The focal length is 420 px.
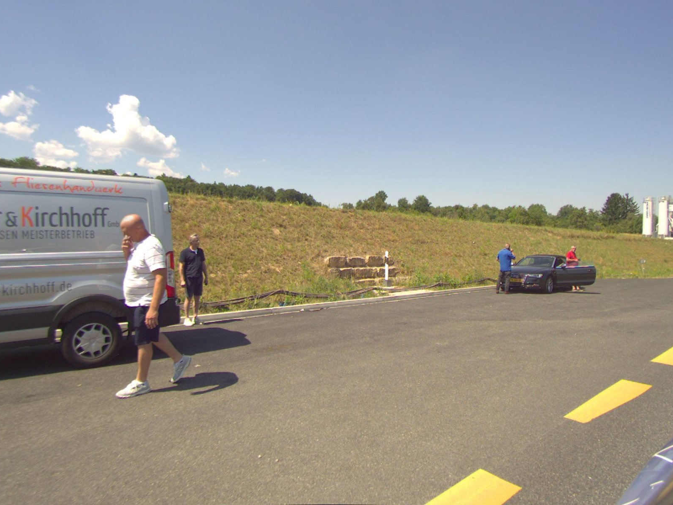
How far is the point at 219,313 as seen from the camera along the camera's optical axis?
9.43m

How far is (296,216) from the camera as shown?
16909mm

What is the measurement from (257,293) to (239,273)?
1521 millimetres

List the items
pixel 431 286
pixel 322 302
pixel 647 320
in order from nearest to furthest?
1. pixel 647 320
2. pixel 322 302
3. pixel 431 286

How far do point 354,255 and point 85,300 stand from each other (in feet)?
37.6

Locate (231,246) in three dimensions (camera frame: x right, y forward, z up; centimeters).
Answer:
(-335, 1332, 18)

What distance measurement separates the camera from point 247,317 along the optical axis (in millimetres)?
9286

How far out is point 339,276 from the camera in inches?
584

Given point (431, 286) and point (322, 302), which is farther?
point (431, 286)

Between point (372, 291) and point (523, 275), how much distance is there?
19.5 feet

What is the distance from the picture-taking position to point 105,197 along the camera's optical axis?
5529 millimetres

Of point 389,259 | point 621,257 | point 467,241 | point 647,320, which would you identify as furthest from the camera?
point 621,257

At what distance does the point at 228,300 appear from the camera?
11073 millimetres

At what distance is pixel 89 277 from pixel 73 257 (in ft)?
1.03

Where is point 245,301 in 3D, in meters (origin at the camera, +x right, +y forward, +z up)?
(-2.25, 10.26, -1.16)

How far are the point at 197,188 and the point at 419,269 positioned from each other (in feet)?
30.1

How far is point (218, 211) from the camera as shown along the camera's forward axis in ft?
48.3

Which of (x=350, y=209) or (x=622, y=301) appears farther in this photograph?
(x=350, y=209)

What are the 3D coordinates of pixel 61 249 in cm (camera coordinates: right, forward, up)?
(-345, 521, 3)

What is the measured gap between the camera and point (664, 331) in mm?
7827

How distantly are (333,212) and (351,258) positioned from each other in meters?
3.46

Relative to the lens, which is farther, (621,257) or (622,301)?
(621,257)

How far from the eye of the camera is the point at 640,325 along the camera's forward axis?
8.41m
